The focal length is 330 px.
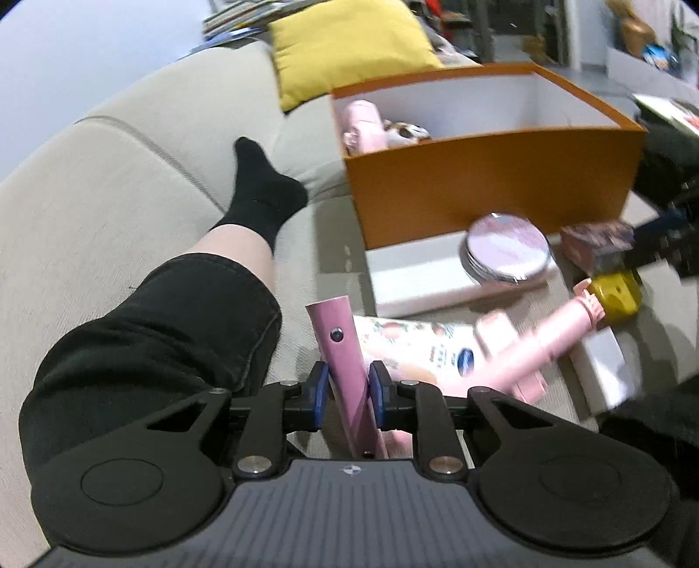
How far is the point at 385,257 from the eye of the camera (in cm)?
26.7

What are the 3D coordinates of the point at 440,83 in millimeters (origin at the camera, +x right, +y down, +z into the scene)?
(113, -265, 343)

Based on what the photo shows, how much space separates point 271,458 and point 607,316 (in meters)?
0.27

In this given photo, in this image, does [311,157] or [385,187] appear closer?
[385,187]

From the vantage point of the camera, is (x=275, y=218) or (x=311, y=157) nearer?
(x=275, y=218)

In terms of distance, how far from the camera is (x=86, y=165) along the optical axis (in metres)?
0.24

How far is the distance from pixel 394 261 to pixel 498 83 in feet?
1.02

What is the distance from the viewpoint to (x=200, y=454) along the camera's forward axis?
0.193 feet

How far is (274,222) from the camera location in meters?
0.40

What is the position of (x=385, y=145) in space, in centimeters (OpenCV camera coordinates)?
(3.4, -14.7, 30.5)

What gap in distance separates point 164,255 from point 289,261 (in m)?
0.14

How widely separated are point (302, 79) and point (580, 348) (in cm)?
85.1

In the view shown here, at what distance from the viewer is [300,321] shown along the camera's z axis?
0.29m

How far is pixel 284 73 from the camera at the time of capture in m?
0.75

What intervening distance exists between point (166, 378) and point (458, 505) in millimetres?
140

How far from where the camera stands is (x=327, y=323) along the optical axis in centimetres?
14.7

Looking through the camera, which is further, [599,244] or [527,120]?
[527,120]

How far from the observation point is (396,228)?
0.26 meters

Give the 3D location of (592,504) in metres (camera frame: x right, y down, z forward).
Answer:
(0.044, 0.038, 0.037)

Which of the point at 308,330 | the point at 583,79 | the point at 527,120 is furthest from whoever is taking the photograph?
the point at 583,79

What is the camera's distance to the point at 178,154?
370mm

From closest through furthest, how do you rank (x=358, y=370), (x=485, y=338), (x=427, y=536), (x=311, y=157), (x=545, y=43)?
(x=427, y=536) < (x=358, y=370) < (x=485, y=338) < (x=311, y=157) < (x=545, y=43)

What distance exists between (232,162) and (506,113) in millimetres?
421
